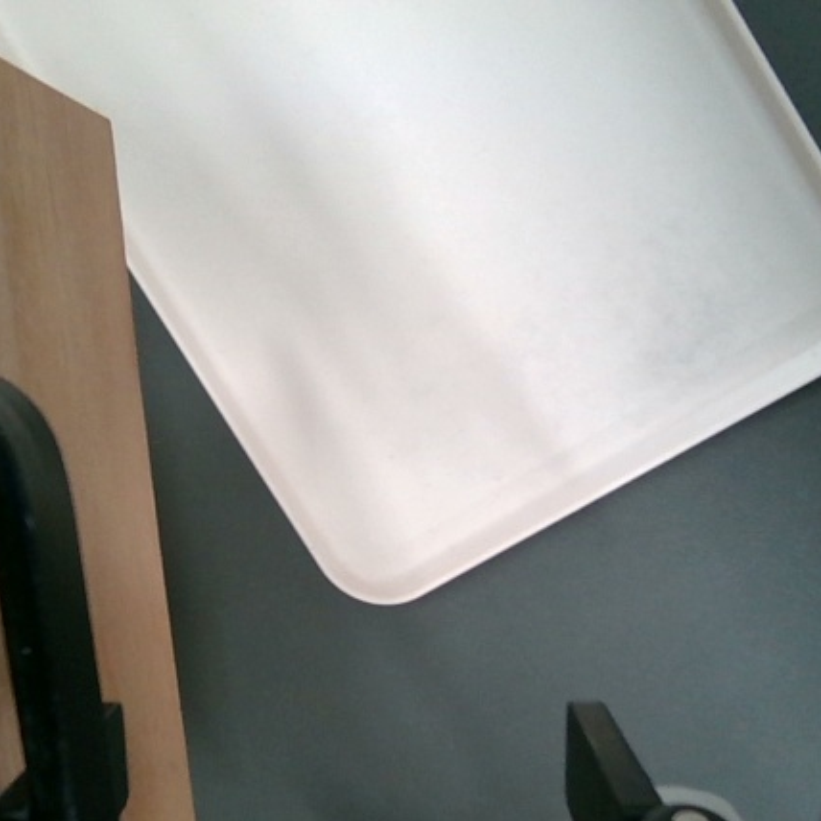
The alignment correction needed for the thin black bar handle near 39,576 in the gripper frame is 1 inch to the left and 2 inches up.
